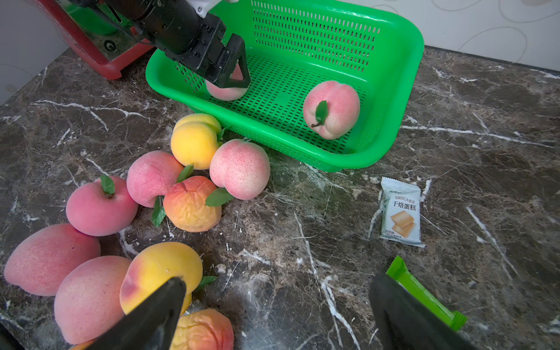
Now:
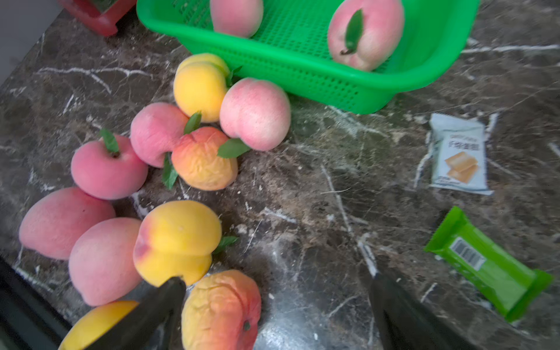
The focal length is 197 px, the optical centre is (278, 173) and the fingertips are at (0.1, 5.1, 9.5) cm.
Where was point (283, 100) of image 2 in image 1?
[264, 160]
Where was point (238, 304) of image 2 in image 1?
[213, 341]
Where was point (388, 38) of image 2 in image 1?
[347, 120]
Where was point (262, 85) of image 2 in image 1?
[247, 149]
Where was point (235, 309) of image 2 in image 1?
[210, 347]
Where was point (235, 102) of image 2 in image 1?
[224, 161]
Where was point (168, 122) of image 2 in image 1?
[163, 170]
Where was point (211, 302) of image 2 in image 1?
[189, 340]
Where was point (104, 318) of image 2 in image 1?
out of view
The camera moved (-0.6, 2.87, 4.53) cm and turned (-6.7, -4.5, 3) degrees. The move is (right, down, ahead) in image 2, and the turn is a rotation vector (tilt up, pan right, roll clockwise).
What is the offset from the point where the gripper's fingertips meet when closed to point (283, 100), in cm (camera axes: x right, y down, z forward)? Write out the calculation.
In image 1: (264, 160)
Lens distortion: small, but non-square pixels can throw off triangulation
Depth by eye ≈ 21.5 cm
Right of the camera ≈ 0.5 cm
Down from the camera ≈ -7.4 cm
Offset = (right, down, depth) - fingertips = (0.5, -7.4, 21.5) - (0.1, 5.1, 9.5) = (0.4, -12.5, 12.0) cm
Would closing now pinch that exact spot? no
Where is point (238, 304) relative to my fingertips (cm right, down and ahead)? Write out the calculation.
In image 1: (213, 341)
Lens distortion: small
With the camera's turn undone = (213, 341) rotated by (6.7, 4.5, -3) degrees = (242, 304)
Shift in x = 242 - 238 = 4 px, too small to triangulate
Depth by eye ≈ 16.9 cm
Right of the camera ≈ -3.5 cm
Down from the camera ≈ 10.5 cm
Offset = (right, down, depth) - fingertips = (-3.5, 10.5, 16.9) - (0.1, 5.1, 9.5) = (-3.6, 5.4, 7.4) cm
Would closing now pinch that exact spot? no
